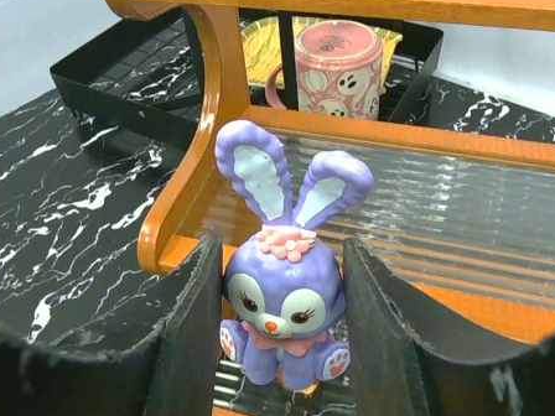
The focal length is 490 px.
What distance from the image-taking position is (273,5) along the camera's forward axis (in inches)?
6.94

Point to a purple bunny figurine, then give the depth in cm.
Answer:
(283, 302), 12.5 cm

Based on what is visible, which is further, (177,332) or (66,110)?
(66,110)

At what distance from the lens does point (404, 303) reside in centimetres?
9.1

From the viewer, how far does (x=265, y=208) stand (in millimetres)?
126

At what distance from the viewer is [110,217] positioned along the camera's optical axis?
0.502m

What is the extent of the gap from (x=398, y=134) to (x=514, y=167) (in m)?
0.074

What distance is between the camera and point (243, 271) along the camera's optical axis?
113mm

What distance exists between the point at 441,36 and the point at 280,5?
0.457 meters

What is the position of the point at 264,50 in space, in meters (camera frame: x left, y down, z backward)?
(0.017, -0.205, -0.623)

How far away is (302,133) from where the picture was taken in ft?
1.076

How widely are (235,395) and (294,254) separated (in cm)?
6.1

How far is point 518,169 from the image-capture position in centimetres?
29.4

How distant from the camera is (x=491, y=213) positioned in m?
0.301

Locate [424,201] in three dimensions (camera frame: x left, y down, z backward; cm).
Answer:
(-9.4, -0.4, -30.8)

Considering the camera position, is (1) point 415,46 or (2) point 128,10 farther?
(1) point 415,46

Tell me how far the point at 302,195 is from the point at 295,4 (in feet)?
0.276

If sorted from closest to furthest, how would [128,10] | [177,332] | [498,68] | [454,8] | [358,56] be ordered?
[177,332] → [454,8] → [128,10] → [358,56] → [498,68]
